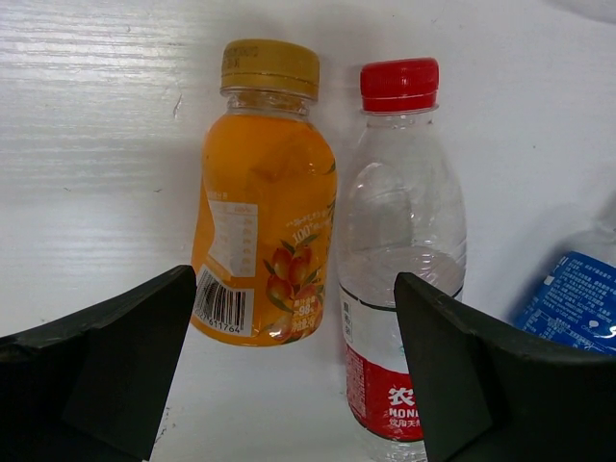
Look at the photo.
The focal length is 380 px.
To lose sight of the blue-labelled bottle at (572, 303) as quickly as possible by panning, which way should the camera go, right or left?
left
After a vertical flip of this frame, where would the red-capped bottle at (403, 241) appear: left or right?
right
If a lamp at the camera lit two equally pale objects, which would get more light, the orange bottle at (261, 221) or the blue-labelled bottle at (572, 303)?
the orange bottle
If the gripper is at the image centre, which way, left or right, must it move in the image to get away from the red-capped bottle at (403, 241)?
left
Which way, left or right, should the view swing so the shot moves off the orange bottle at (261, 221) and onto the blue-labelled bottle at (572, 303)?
right
